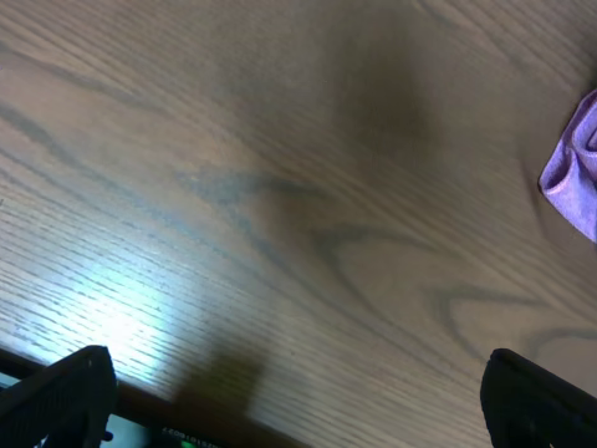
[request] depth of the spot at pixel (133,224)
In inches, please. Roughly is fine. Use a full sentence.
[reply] Along the camera's viewing axis, the spot at pixel (133,224) is 12 inches out.
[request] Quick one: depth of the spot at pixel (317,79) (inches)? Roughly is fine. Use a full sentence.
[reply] By my estimate, the spot at pixel (317,79) is 13 inches from the camera.
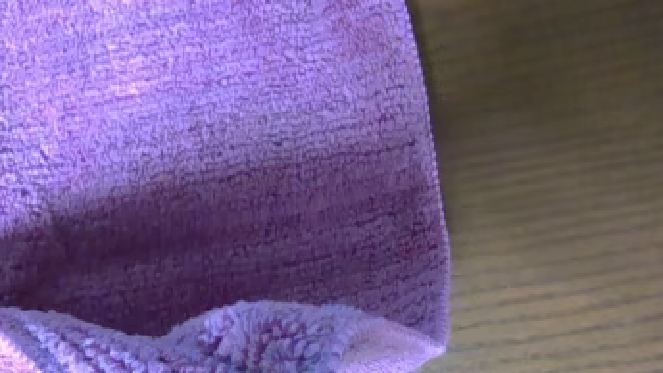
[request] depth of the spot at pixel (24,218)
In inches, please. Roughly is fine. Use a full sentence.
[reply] Along the camera's viewing axis, the spot at pixel (24,218) is 8 inches out.
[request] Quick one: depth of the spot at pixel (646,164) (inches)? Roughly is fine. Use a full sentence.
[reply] By my estimate, the spot at pixel (646,164) is 7 inches from the camera.
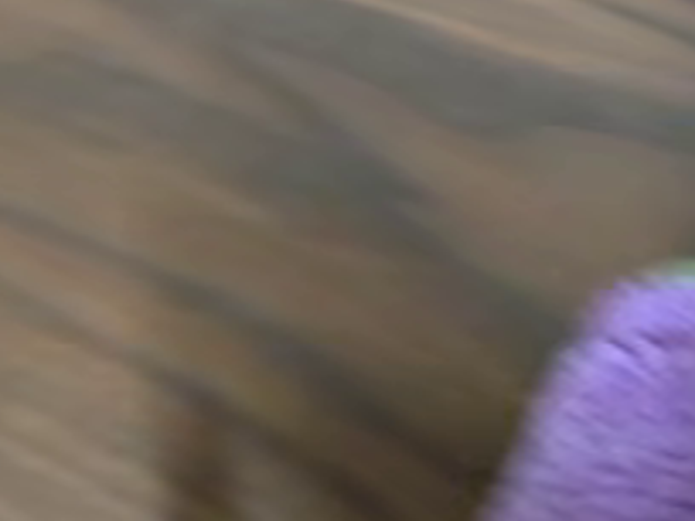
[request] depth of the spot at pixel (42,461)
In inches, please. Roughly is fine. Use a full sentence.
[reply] Along the camera's viewing axis, the spot at pixel (42,461) is 7 inches out.
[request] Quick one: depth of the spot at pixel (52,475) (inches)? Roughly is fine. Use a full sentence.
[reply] By my estimate, the spot at pixel (52,475) is 7 inches from the camera.
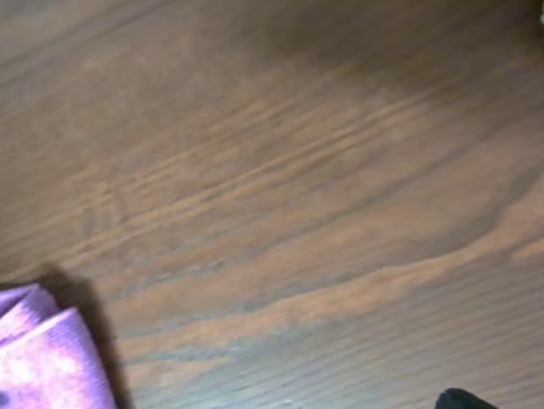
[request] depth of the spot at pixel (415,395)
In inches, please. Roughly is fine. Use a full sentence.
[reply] Along the camera's viewing axis, the spot at pixel (415,395) is 10 inches out.
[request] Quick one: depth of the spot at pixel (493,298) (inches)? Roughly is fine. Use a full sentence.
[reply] By my estimate, the spot at pixel (493,298) is 10 inches from the camera.
